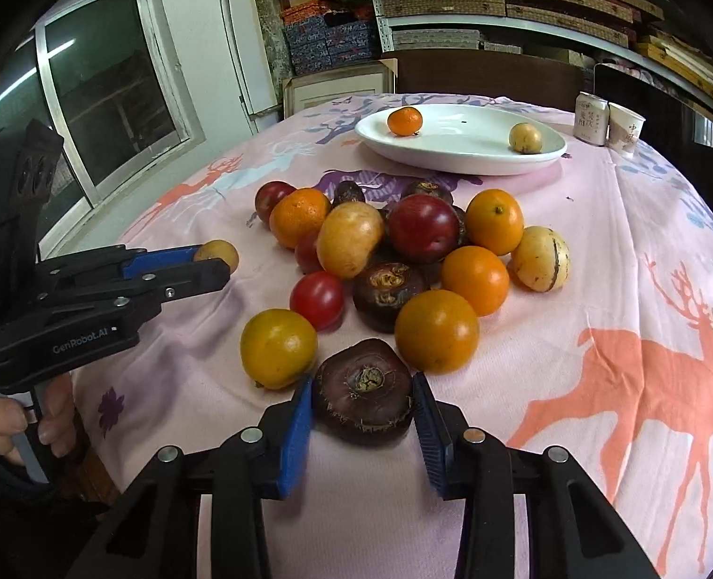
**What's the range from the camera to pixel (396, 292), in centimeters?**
~13.9 centimeters

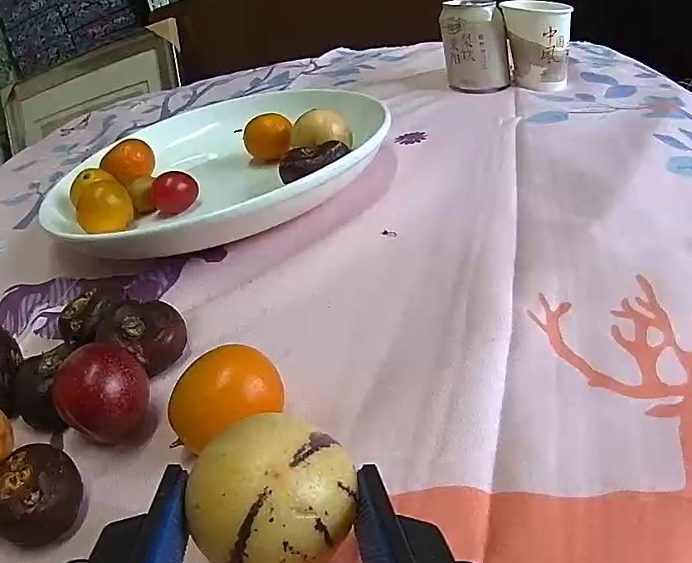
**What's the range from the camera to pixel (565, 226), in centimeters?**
~24.3 centimeters

